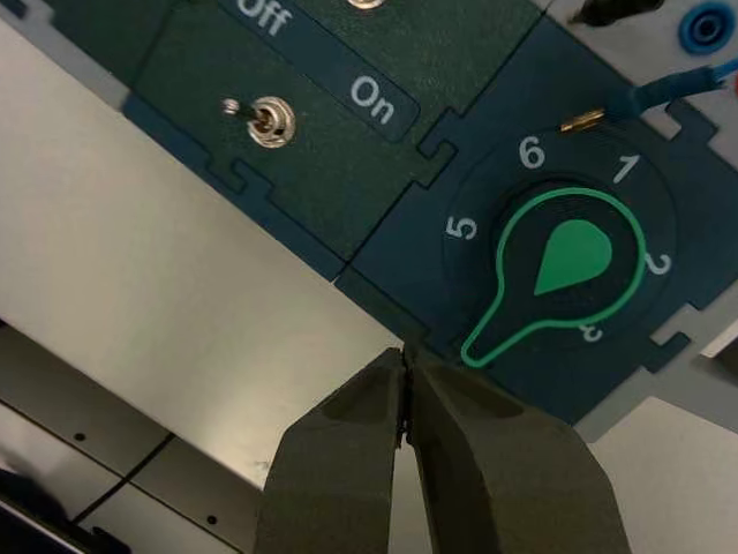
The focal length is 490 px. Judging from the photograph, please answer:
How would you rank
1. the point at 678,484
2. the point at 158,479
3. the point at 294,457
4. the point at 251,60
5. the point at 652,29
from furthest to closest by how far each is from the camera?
the point at 158,479, the point at 678,484, the point at 251,60, the point at 652,29, the point at 294,457

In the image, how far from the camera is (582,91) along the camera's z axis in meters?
0.147

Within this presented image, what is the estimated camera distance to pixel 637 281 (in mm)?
139

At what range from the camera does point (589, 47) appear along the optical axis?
0.144 m

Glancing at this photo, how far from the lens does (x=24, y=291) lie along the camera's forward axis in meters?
0.313

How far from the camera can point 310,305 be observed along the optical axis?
0.277 m

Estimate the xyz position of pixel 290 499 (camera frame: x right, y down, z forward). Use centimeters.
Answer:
(-1.1, 3.2, 7.0)

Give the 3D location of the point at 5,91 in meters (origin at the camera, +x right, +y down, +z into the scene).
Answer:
(-0.210, -0.107, 0.281)

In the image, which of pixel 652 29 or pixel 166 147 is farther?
pixel 166 147

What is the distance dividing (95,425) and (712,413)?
0.477 m

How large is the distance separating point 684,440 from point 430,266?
7.55 inches

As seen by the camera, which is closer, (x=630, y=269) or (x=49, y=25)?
(x=630, y=269)

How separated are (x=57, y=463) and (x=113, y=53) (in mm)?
412

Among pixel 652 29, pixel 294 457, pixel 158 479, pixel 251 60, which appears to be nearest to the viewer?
pixel 294 457

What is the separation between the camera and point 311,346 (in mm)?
283

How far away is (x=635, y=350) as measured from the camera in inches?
6.47

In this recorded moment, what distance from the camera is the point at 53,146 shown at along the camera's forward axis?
0.284 meters

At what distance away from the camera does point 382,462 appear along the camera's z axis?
2.91 inches

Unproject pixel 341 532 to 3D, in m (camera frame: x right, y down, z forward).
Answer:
(-0.004, 0.036, 0.069)

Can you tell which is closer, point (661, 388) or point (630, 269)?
point (630, 269)

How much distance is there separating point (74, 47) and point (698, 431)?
331mm

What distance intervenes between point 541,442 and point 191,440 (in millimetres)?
289

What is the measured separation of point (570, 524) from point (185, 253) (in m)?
0.259
